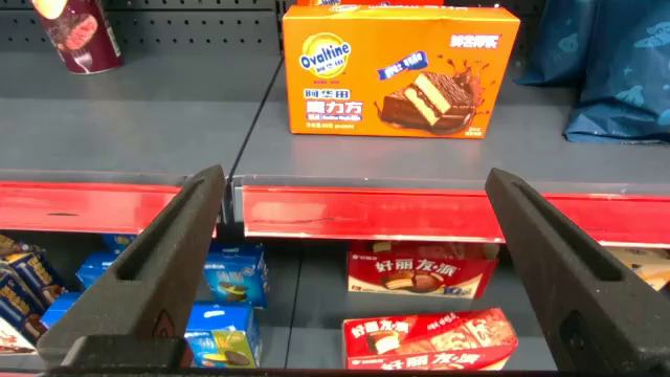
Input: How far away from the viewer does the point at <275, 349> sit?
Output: Approx. 602 mm.
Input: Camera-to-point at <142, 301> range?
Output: Approx. 70 mm.
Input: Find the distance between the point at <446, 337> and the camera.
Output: Approx. 494 mm.
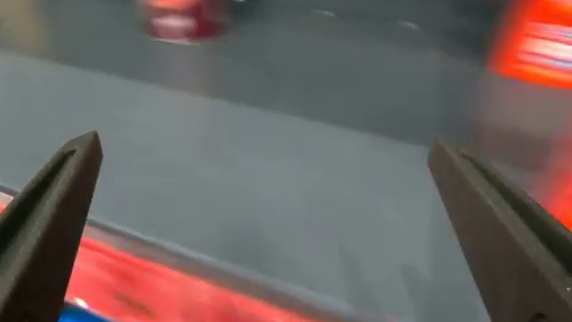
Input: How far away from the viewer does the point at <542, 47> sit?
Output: Approx. 379 mm.
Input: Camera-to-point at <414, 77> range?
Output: Approx. 379 mm.
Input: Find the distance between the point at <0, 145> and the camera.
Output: Approx. 266 mm.
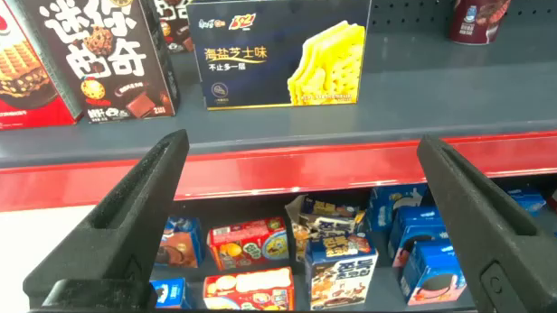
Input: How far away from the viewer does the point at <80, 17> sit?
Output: Approx. 251 mm.
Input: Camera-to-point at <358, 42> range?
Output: Approx. 282 mm.
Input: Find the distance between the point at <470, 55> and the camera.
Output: Approx. 423 mm.
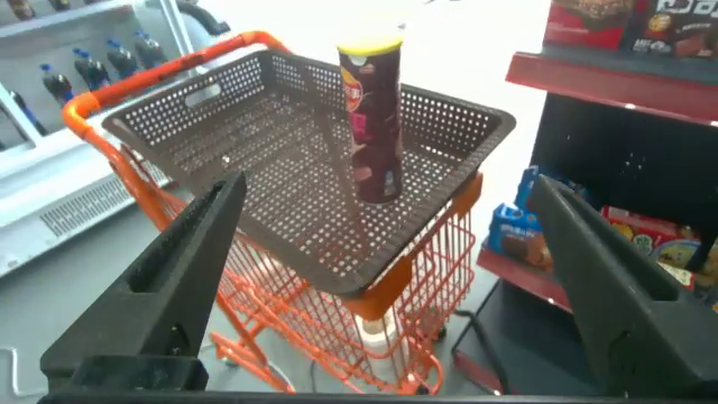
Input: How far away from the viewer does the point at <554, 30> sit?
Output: Approx. 529 mm.
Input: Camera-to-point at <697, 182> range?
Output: Approx. 619 mm.
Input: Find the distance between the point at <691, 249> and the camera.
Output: Approx. 616 mm.
